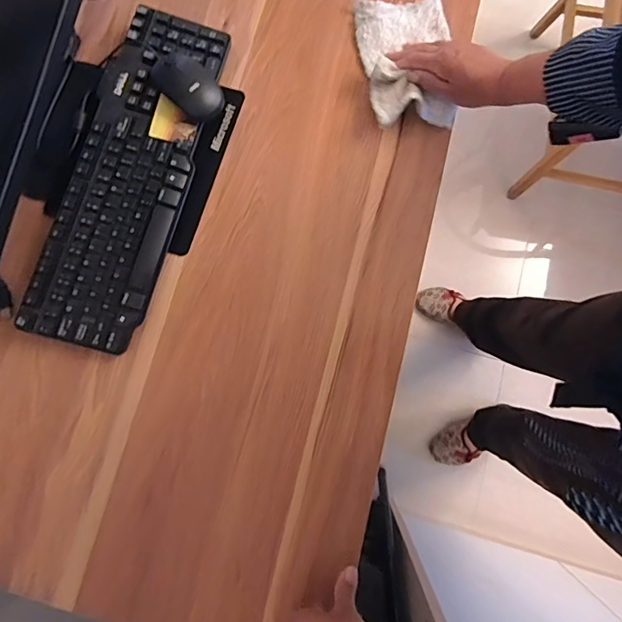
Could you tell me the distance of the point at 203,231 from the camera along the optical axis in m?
0.562

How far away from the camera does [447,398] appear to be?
1.245m

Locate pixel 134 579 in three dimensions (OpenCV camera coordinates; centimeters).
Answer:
(-18.2, 27.5, 50.7)

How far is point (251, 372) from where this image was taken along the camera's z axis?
572 mm

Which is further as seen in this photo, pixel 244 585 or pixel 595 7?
pixel 595 7

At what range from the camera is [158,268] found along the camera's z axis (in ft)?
1.810

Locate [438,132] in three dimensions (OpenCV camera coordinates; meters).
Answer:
(0.163, -0.228, 0.554)

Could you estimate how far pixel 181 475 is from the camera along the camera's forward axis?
1.798ft

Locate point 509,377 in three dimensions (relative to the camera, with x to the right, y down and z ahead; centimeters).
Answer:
(52.3, 17.0, 121.2)

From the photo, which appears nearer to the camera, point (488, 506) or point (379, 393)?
point (379, 393)

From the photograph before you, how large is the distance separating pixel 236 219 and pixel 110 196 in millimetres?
152

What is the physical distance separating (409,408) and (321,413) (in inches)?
29.22

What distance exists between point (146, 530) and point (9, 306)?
0.309 m

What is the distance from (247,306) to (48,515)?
31.4 cm

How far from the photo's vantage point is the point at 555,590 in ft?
2.762

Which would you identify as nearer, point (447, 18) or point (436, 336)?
point (447, 18)

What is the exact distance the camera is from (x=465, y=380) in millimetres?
1238

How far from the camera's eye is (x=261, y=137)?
1.869 ft

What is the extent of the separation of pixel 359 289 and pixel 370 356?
3.23 inches

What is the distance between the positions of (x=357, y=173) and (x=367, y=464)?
350mm

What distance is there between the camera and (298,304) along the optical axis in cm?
56.6
